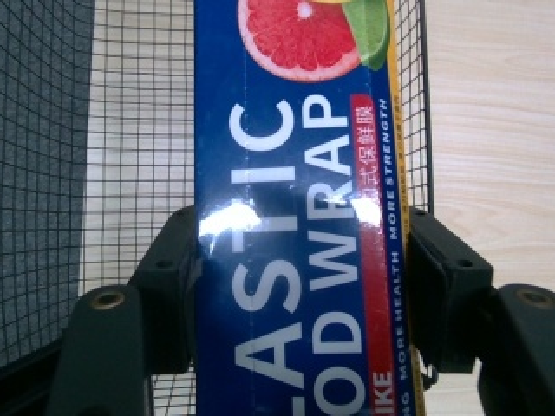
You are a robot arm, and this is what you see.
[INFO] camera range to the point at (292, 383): 6.7 cm
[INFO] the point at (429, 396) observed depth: 37.0 cm
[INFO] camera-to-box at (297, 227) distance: 7.0 cm
